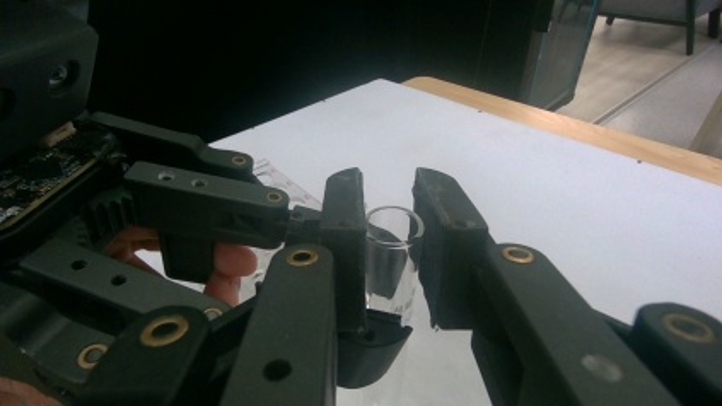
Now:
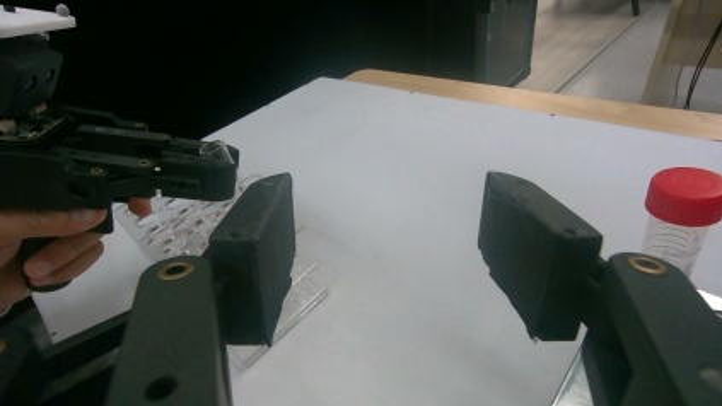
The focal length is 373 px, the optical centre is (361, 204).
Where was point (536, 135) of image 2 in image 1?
[621, 182]
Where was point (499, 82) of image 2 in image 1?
[540, 105]
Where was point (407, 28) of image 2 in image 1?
[458, 36]
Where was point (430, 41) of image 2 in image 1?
[480, 53]
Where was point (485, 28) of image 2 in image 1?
[538, 47]
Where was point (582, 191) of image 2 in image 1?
[681, 258]
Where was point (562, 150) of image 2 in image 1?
[652, 205]
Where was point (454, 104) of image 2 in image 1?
[526, 132]
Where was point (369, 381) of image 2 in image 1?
out of view
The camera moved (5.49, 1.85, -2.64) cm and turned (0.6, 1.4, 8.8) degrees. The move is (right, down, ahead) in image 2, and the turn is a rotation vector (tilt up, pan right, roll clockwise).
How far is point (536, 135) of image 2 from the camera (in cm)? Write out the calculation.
In image 1: (621, 182)
Lens distortion: small
Without the rotation = (621, 182) rotated by (-0.6, -1.4, -8.8) degrees = (601, 148)
Shift in x = 601 - 536 = 65 px
Pixels from centre = 601 - 361 = 240 px
Depth = (focal length * move right - pixels from centre * move ahead) / shift = (373 * 5.49 - 240 * (-2.64)) / 65 = (2047.77 - (-633.6)) / 65 = 2681.37 / 65 = 41.3 cm
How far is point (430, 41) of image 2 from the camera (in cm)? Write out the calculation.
In image 1: (480, 53)
Lens distortion: small
Without the rotation = (480, 53) rotated by (-0.6, -1.4, -8.8) degrees = (446, 43)
Shift in x = 446 - 430 = 16 px
Pixels from centre = 446 - 361 = 85 px
Depth = (focal length * move right - pixels from centre * move ahead) / shift = (373 * 5.49 - 85 * (-2.64)) / 16 = (2047.77 - (-224.4)) / 16 = 2272.17 / 16 = 142.0 cm
